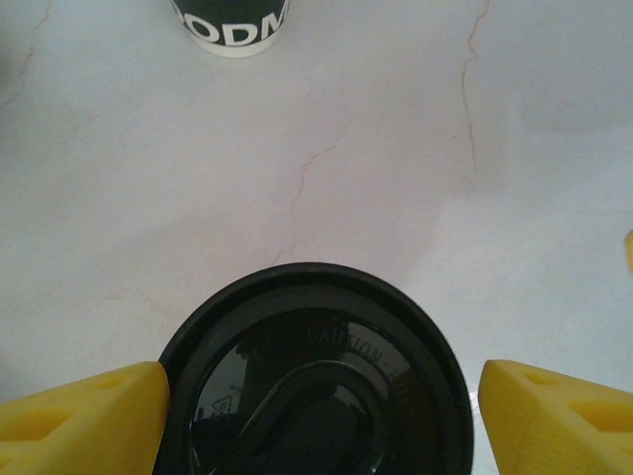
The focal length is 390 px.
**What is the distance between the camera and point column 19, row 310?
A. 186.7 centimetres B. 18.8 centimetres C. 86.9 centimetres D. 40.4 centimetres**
B

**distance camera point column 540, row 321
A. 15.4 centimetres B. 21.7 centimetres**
B

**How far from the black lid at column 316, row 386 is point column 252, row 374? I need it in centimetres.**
1.7 centimetres

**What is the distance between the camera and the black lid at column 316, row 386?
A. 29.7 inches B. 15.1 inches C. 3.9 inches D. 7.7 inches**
C

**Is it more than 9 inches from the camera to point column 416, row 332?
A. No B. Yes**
A

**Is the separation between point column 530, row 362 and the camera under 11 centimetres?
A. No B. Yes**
A

